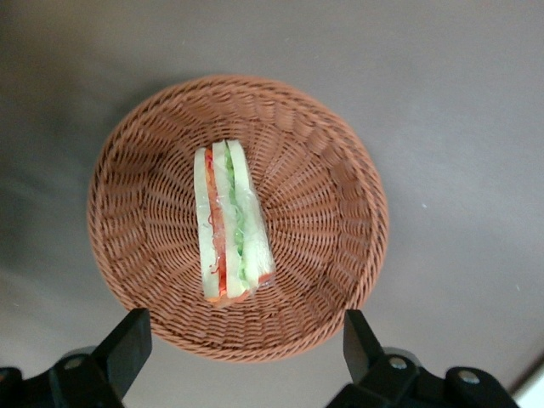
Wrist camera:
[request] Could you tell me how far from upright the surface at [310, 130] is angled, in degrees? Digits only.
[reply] 34
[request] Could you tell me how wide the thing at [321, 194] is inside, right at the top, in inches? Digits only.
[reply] 10.7
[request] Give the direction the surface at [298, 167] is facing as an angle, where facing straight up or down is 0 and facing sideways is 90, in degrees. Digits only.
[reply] 6
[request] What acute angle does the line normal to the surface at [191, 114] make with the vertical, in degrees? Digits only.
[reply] 55
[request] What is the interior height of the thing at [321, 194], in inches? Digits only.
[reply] 1.7
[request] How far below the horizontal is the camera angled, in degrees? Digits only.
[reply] 75
